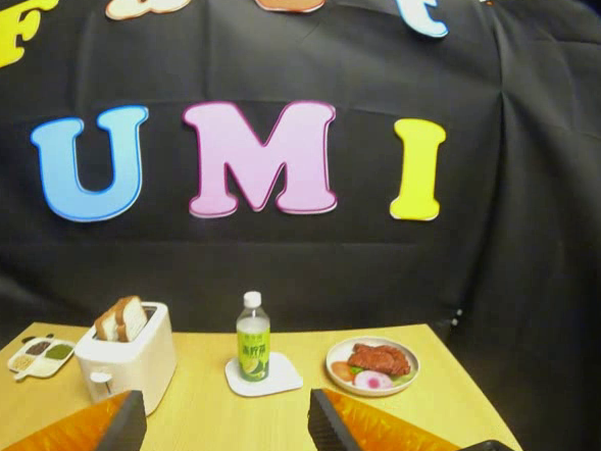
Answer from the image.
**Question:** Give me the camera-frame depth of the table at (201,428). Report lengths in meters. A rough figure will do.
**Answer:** 0.44 meters

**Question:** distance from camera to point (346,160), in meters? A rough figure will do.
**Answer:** 0.82 meters

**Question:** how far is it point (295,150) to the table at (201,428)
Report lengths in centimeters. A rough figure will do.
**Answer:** 71 centimeters

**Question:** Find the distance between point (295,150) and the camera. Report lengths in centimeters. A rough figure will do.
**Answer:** 80 centimeters

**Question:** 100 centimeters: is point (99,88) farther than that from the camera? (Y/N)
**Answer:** N

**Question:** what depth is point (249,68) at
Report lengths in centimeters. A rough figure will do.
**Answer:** 74 centimeters

